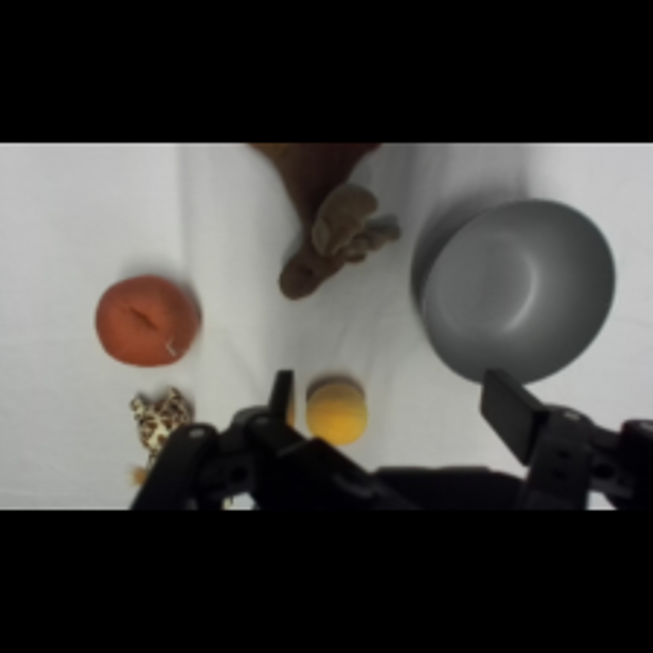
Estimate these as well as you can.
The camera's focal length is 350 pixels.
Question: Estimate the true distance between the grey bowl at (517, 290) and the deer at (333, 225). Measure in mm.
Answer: Looks like 219 mm.

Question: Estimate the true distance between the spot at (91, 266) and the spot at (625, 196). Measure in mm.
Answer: Looks like 556 mm.

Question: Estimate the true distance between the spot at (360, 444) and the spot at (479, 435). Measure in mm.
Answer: Looks like 150 mm.

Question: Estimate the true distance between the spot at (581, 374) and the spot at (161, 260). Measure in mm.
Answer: Looks like 494 mm.

